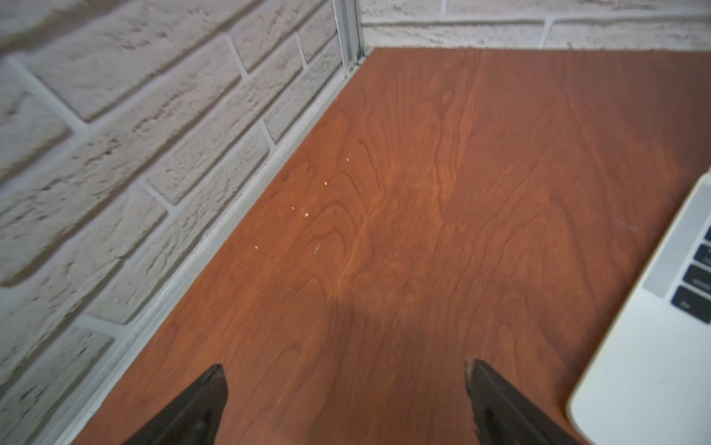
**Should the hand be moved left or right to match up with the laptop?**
right

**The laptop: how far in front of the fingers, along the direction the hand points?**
1.6 centimeters

